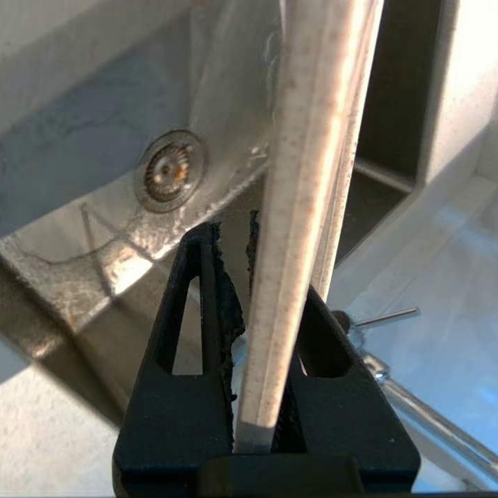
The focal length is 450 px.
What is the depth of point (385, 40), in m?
0.518
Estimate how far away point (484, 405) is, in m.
0.543
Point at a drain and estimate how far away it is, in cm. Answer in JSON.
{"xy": [171, 162], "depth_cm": 59.1}
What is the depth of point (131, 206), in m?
0.584
